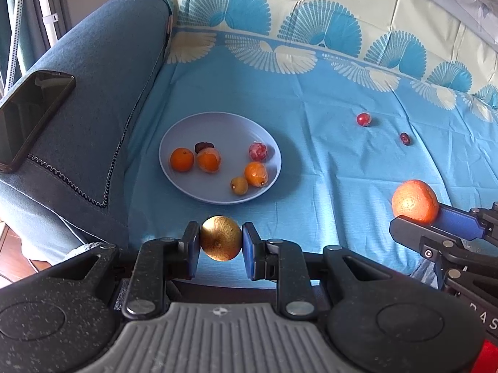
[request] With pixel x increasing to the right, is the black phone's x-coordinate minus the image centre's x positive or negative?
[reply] negative
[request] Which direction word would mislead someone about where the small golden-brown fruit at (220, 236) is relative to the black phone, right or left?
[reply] left
